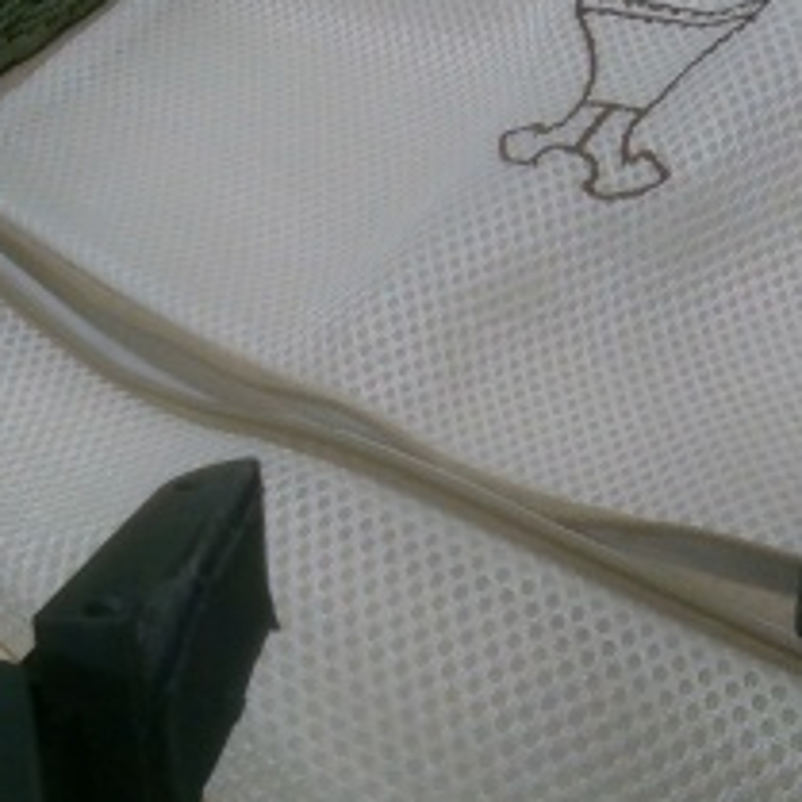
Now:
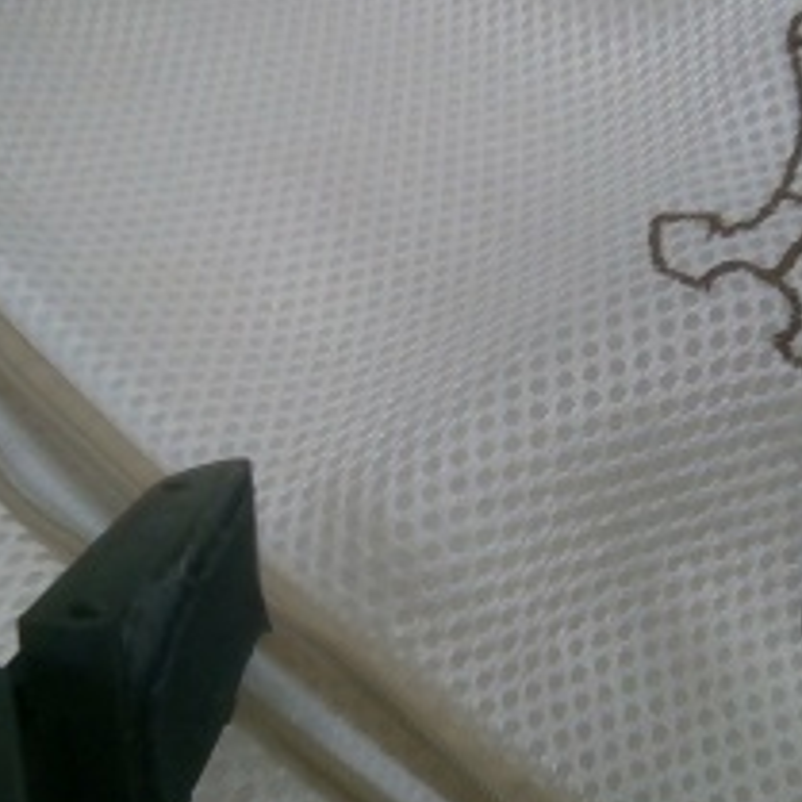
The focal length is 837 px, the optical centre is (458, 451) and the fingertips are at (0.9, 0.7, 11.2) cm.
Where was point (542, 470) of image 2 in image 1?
[445, 286]
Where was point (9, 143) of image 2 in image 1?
[75, 180]
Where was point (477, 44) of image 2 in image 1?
[379, 62]
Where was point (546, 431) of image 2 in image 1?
[444, 263]
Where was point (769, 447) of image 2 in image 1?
[592, 253]
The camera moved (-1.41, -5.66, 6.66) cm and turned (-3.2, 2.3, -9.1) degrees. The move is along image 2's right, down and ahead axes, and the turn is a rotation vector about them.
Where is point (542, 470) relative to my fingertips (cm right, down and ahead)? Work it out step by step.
Match in image 1: (445, 286)
Lens distortion: small
Corrected for the turn = (445, 286) rotated by (3.2, -2.3, 9.1) degrees = (441, 234)
Shift in y = 234 - 470 = -236 px
Pixels from centre = 234 - 451 = -217 px
Depth = (focal length * move down - pixels from centre * move ahead) / shift = (837 * (-5.66) - (-217) * 6.66) / (-236) = (-4737.42 - (-1445.22)) / (-236) = -3292.2 / (-236) = 13.9 cm
Right of the camera = (x - centre x) * depth / focal length = (542 - 458) * 13.9 / 837 = 1.4 cm
Down from the camera = (y - centre y) * depth / focal length = (470 - 451) * 13.9 / 837 = 0.3 cm
Offset = (right, down, depth) - fingertips = (1.4, 0.3, 13.9) - (0.9, 0.7, 11.2) = (0.5, -0.4, 2.7) cm
Would closing now pinch that exact spot? no
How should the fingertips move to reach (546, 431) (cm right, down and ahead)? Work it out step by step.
Match in image 1: (444, 263)
Lens distortion: small
Corrected for the turn = (444, 263) rotated by (3.2, -2.3, 9.1) degrees = (444, 211)
Shift in y = 211 - 431 = -220 px
Pixels from centre = 211 - 451 = -240 px
Depth = (focal length * move down - pixels from centre * move ahead) / shift = (837 * (-5.66) - (-240) * 6.66) / (-220) = (-4737.42 - (-1598.4)) / (-220) = -3139.02 / (-220) = 14.3 cm
Right of the camera = (x - centre x) * depth / focal length = (546 - 458) * 14.3 / 837 = 1.5 cm
Down from the camera = (y - centre y) * depth / focal length = (431 - 451) * 14.3 / 837 = -0.3 cm
Offset = (right, down, depth) - fingertips = (1.5, -0.3, 14.3) - (0.9, 0.7, 11.2) = (0.6, -1.0, 3.1) cm
Would closing now pinch that exact spot? no
